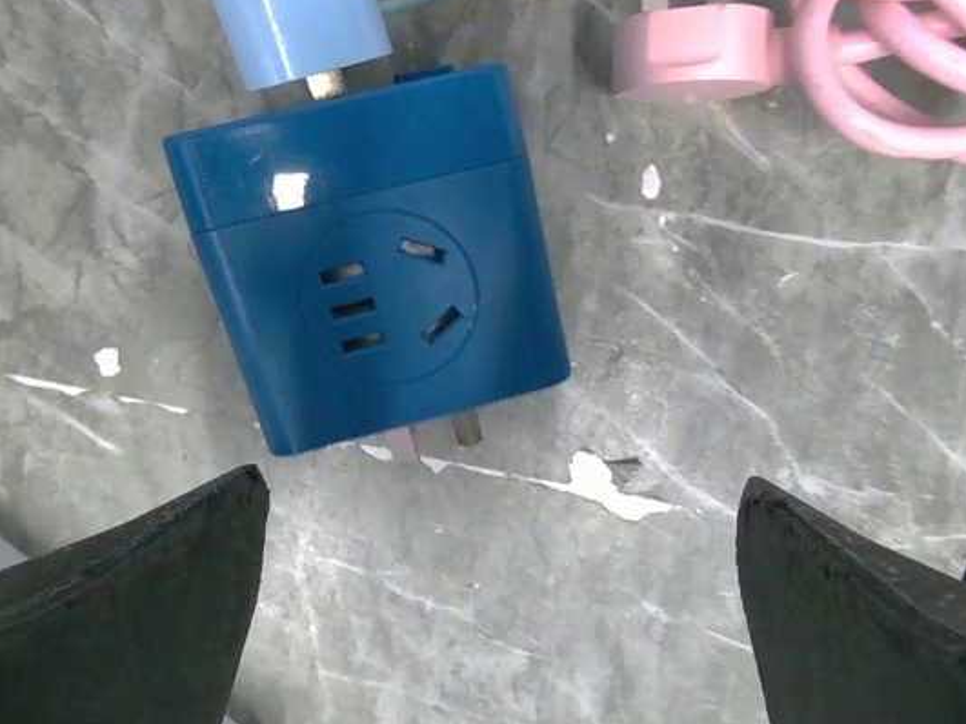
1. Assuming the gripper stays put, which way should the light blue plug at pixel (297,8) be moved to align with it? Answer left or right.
right
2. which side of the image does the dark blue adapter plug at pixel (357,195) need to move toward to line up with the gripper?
right
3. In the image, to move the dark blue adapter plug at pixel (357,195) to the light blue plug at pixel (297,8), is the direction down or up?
up
